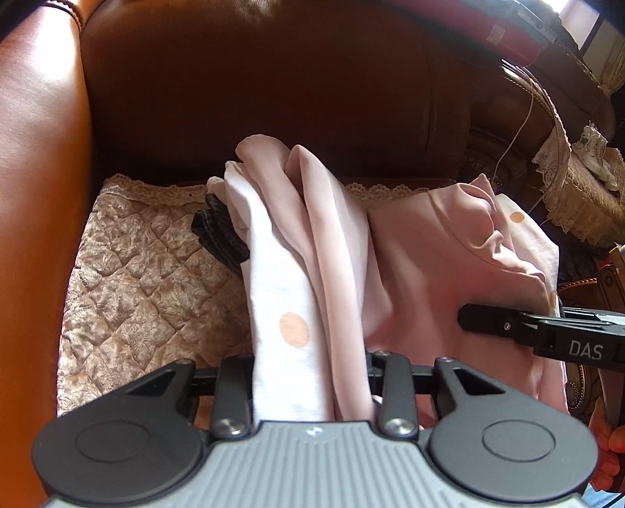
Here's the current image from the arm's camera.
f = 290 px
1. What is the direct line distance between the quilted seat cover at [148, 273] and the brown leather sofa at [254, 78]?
22.3 cm
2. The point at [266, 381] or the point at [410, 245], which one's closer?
The point at [266, 381]
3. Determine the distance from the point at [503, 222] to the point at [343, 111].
21.8 cm
